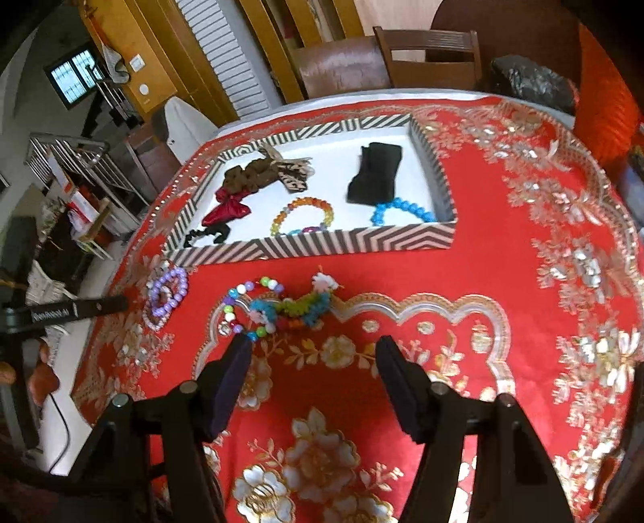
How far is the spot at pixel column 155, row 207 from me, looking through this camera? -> The depth is 448 mm.
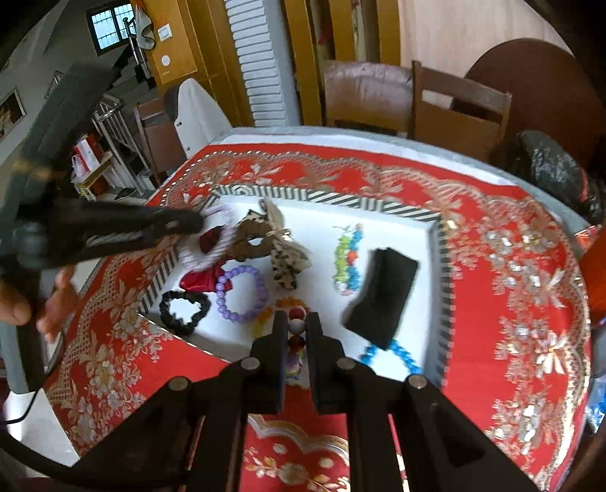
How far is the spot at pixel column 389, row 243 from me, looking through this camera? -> The depth is 275 mm.
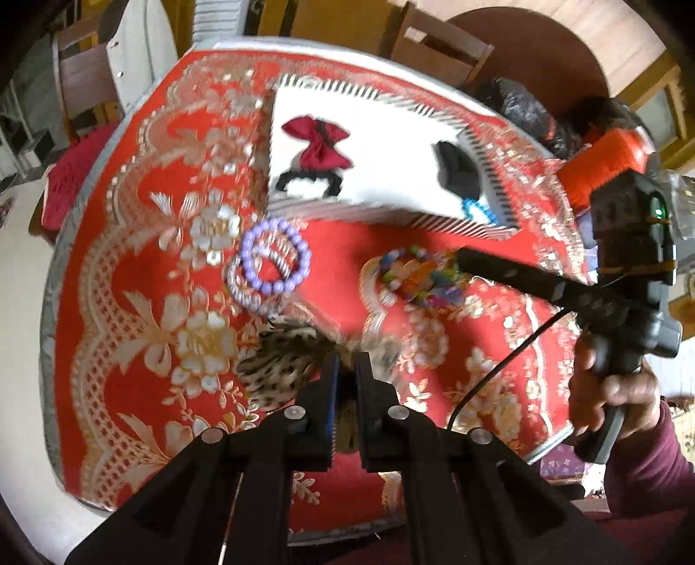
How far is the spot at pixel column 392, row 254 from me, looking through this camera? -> The depth is 261 mm.
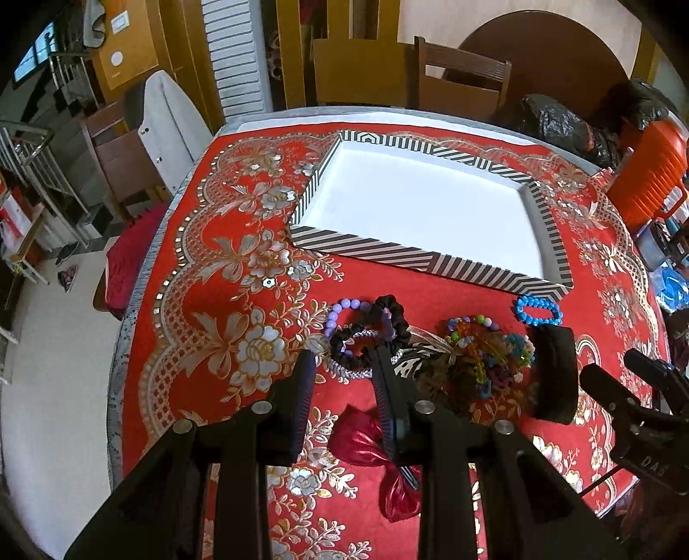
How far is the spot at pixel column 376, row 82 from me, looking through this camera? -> The depth is 741 mm.
